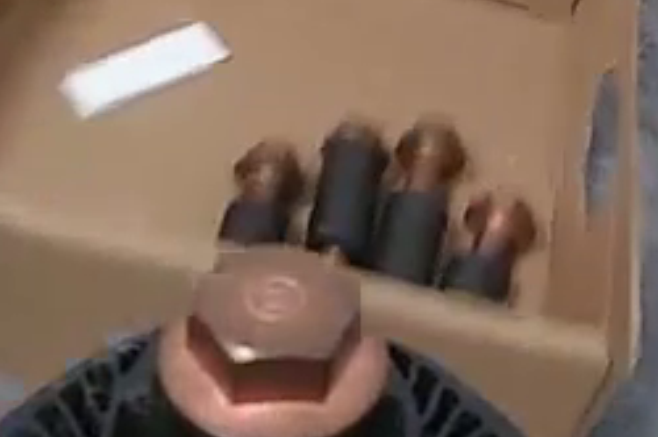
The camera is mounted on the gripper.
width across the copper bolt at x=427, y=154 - 2.0 centimetres
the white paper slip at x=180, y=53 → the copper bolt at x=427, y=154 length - 8.9 centimetres
